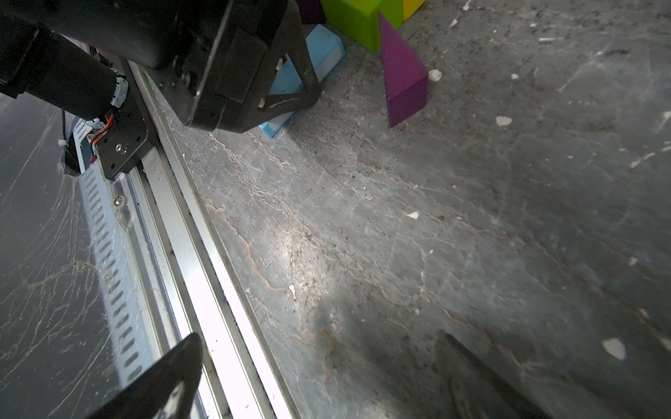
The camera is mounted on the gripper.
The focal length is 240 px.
(1) Please tell me if, in the camera image, the end effector must shift up or down to be aimed at the green brick.
Solution: up
(2) How far does the green brick sit to either side of the jaws? In millimetres, please.
Solution: 17 millimeters to the right
(3) From this vantage point, how far off is the green brick? In millimetres, please.
Solution: 165 millimeters
